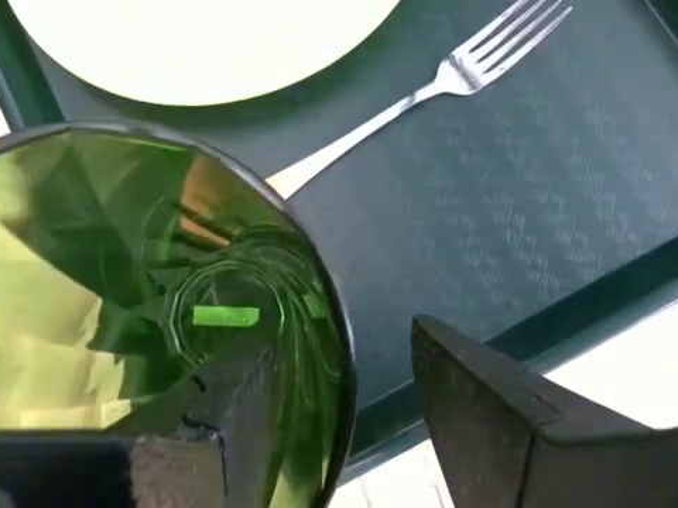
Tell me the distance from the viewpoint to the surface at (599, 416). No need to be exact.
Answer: around 64 millimeters
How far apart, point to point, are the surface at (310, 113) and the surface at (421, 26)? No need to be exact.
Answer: around 80 millimeters
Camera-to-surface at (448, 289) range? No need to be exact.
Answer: around 236 millimeters
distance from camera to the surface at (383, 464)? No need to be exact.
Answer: around 218 millimeters
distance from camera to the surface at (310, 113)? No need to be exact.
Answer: around 250 millimeters
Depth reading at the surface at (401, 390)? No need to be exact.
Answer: around 228 millimeters
